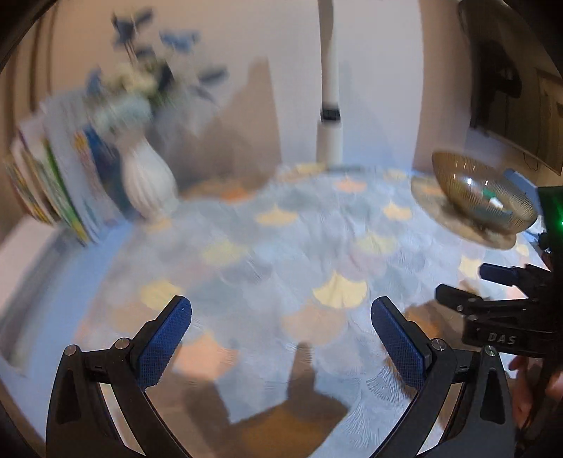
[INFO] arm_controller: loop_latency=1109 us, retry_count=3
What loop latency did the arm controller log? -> The logged loop latency was 1109 us.
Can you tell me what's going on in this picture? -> A black gripper with blue pads reaches over a table with a scallop-patterned cover, with a vase of flowers at the back left, a bowl on the right and another black mechanical device at the right edge.
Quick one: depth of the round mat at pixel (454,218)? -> 12.4 inches
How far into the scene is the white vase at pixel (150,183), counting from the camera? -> 12.0 inches
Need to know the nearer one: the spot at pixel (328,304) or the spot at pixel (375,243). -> The spot at pixel (328,304)
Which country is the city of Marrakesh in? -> Marrakesh is in Morocco.
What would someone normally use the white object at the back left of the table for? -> It is a vase, normally used for holding and displaying flowers.
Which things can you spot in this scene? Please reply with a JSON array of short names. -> ["table with patterned cover", "vase", "flowers", "books or folders", "bowl", "round mat", "black gripper fingers with blue pads", "white pole"]
